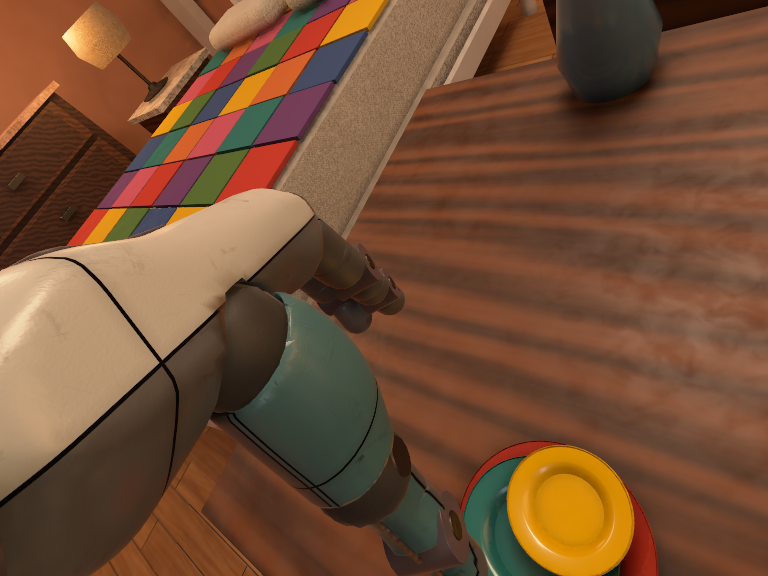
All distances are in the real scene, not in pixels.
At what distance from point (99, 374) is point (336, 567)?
455 mm

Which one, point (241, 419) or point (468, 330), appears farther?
point (468, 330)

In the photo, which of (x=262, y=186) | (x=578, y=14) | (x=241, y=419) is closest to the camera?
(x=241, y=419)

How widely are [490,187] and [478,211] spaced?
41mm

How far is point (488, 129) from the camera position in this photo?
657mm

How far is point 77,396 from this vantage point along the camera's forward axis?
0.204 ft

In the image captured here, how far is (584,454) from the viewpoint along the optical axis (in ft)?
1.063

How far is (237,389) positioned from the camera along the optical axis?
9.1 cm

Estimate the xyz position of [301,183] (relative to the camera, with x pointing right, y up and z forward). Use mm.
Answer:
(-256, 324, 1324)

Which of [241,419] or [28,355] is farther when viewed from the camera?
[241,419]

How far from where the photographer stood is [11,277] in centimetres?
6.9

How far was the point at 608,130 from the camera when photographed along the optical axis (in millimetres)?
528

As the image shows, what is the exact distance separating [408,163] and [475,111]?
136mm

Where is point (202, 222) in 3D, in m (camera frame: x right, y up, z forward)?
(-0.044, 0.016, 0.104)

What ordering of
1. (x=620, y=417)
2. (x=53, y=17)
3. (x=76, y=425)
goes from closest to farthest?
(x=76, y=425) < (x=620, y=417) < (x=53, y=17)

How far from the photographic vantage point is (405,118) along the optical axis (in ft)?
5.369

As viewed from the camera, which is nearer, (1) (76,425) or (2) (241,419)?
(1) (76,425)

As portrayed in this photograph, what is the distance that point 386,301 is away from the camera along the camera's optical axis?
234 millimetres

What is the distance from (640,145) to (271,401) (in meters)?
0.545

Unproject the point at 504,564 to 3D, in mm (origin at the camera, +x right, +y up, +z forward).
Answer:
(95, -218, 336)

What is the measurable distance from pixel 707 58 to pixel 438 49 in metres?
1.435

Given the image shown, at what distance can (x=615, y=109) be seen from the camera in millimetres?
539

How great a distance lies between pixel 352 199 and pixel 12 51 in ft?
12.541
